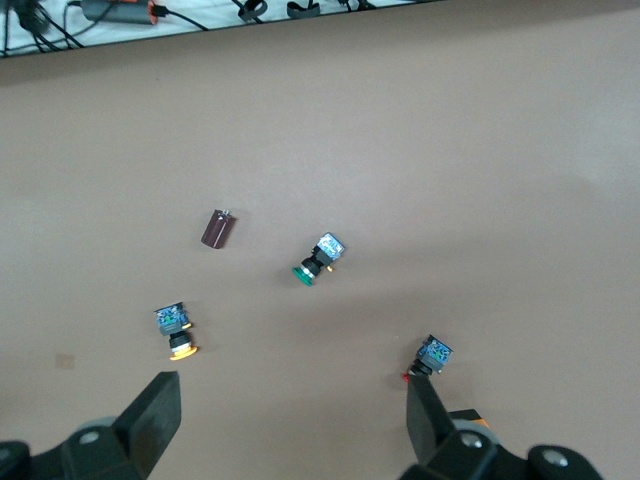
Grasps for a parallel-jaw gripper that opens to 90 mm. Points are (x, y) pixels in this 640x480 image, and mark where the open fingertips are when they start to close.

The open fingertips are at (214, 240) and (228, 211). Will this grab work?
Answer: No

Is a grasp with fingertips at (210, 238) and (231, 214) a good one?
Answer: No

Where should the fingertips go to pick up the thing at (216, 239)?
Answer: [[205, 221], [235, 236]]

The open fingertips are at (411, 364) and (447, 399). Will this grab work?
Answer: No

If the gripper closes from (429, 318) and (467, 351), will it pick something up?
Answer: No

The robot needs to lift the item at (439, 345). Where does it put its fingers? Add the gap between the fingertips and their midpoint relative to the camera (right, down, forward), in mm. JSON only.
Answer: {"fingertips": [[424, 374], [441, 326]], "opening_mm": 77, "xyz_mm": [164, 163, 575]}

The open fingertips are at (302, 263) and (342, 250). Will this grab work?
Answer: No

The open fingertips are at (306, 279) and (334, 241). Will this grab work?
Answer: No

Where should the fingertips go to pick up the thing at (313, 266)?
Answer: [[305, 245], [336, 273]]

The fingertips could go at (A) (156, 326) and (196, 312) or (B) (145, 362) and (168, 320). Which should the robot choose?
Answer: A

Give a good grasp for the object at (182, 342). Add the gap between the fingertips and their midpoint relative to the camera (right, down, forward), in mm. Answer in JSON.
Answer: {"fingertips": [[165, 342], [191, 301]], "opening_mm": 75, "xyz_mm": [-215, 120, 577]}

